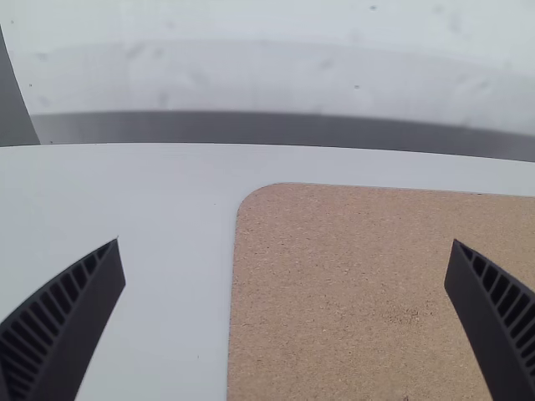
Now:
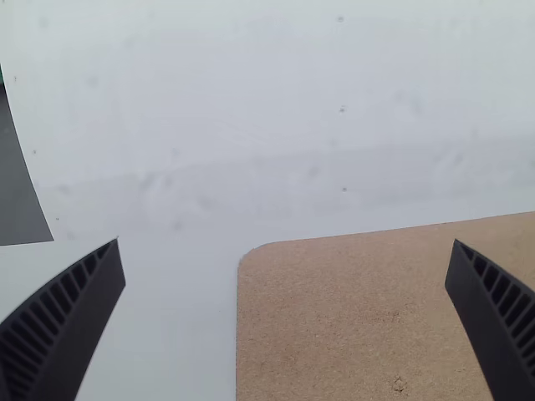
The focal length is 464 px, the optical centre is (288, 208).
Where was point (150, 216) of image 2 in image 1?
[133, 88]
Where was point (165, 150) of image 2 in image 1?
[160, 22]
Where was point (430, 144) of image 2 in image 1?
[458, 64]
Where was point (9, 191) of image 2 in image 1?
out of view
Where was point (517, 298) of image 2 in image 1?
on the gripper
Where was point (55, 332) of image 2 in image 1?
on the gripper
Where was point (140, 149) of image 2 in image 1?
[132, 18]
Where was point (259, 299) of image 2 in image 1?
[260, 267]
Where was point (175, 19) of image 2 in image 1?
out of view
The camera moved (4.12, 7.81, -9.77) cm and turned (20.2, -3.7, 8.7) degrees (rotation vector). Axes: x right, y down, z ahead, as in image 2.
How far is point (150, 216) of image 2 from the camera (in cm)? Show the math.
In image 1: (133, 88)
Lens distortion: too large to triangulate
Depth ≈ 82.2 cm
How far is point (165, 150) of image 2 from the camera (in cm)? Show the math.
In image 1: (160, 22)
Lens distortion: too large to triangulate
Depth ≈ 74.9 cm
